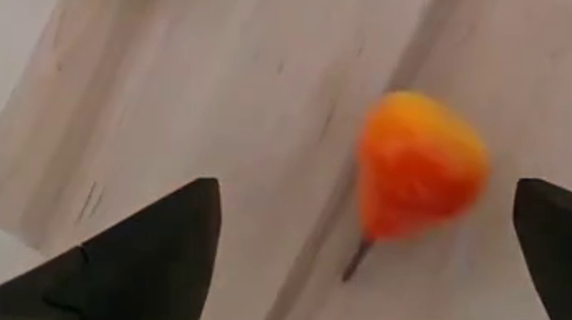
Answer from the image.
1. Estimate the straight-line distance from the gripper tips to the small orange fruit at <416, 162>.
approx. 13 millimetres
